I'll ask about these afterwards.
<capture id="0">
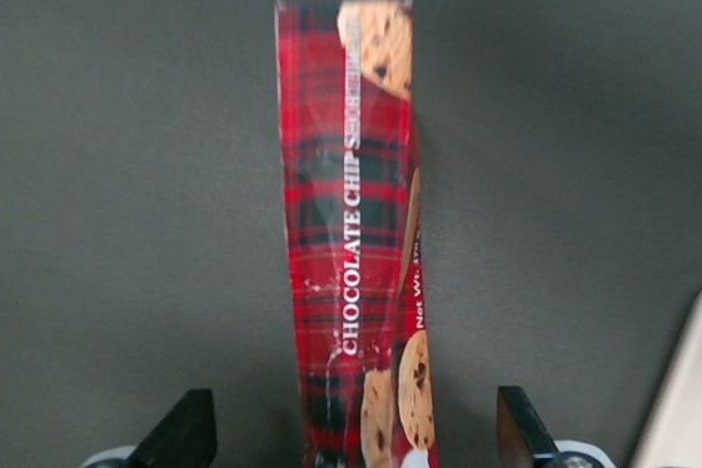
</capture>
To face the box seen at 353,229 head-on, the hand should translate zero centimetres right and six centimetres up.
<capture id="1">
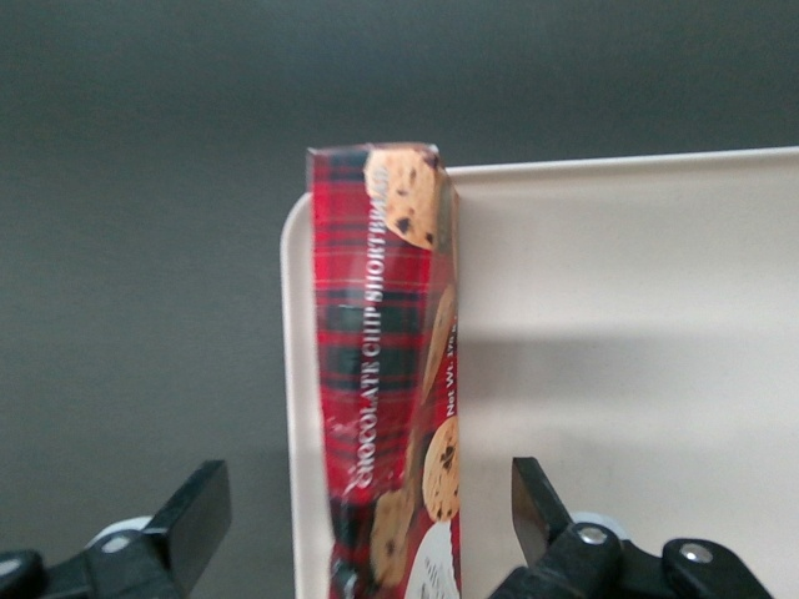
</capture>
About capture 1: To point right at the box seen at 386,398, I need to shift one centimetre right and three centimetres up.
